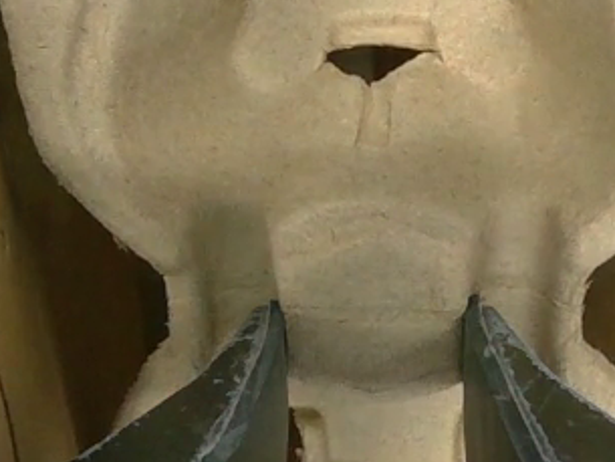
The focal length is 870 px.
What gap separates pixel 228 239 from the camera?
0.145 meters

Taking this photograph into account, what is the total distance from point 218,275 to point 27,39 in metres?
0.047

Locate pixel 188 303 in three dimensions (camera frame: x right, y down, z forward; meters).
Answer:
(-0.019, 0.012, 0.147)

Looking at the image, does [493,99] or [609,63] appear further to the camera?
[493,99]

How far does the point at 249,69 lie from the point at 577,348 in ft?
0.244

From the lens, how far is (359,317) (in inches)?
5.60

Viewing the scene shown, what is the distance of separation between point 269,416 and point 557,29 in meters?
0.081

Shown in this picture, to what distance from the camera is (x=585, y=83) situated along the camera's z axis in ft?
0.442

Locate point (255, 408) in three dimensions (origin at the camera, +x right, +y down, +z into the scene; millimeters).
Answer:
(-6, 20, 98)

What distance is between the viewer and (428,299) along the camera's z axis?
14.0cm

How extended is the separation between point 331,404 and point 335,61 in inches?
2.43

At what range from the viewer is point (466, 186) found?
0.140 metres

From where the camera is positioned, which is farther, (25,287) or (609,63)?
(25,287)

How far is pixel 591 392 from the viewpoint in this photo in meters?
0.142

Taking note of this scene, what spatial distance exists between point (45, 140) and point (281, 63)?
0.143 feet

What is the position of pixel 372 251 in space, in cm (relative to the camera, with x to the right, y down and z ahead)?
(1.1, 0.3, 13.8)

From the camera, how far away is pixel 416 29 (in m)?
0.155

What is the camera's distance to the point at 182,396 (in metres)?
0.103

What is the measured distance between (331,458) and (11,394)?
56 mm

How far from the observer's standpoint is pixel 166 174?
0.141m
